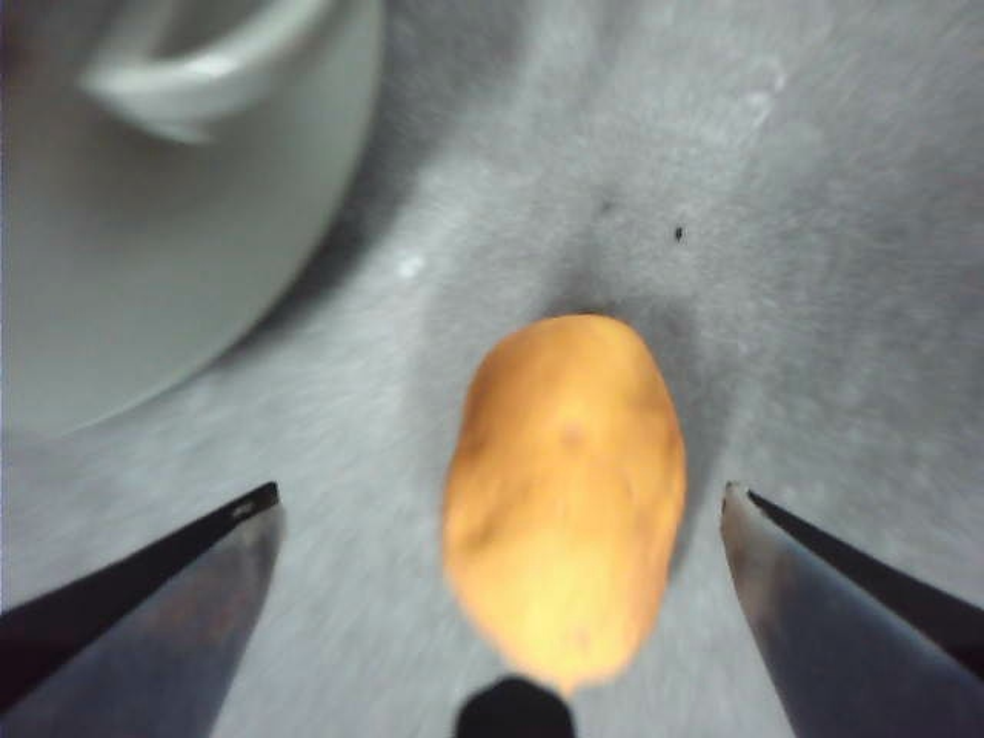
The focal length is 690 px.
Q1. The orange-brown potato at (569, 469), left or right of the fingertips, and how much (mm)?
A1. About 14 millimetres to the right.

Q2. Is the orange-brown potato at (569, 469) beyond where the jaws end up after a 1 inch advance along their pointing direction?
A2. No.

